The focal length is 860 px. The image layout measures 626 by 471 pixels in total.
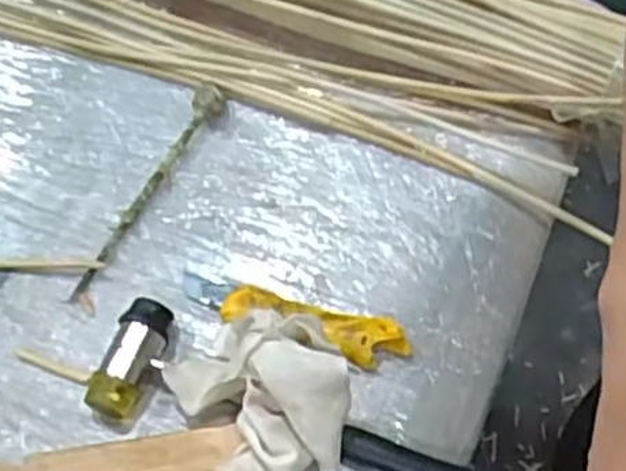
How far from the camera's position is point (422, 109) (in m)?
0.710

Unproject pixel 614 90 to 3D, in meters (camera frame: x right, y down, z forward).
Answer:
(0.229, -0.110, 0.646)

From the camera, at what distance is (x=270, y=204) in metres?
0.685

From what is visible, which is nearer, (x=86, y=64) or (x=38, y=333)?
(x=38, y=333)

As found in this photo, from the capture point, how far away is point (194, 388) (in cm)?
59.0

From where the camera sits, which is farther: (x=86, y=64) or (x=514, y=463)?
(x=514, y=463)

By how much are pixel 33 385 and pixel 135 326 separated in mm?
89

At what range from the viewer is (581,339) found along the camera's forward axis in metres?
1.449

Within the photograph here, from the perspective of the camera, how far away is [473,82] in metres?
0.693

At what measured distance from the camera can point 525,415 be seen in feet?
4.493

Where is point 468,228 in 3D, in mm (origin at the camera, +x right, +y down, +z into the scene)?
(121, -5, 668)

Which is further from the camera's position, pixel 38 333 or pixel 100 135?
pixel 100 135

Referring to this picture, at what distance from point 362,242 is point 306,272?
5.0 centimetres

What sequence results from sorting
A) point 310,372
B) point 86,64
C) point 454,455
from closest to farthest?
point 310,372 < point 454,455 < point 86,64

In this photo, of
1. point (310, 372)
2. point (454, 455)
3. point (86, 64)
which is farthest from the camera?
point (86, 64)

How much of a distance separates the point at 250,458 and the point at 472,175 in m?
0.288

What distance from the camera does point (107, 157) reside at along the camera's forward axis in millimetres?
708

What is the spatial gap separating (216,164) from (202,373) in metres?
0.188

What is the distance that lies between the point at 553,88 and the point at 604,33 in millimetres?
57

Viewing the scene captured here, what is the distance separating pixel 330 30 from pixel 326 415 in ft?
1.095

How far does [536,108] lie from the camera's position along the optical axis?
2.229 ft

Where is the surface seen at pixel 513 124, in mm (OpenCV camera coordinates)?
(164, -90, 698)

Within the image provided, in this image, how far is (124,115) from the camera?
0.726 m
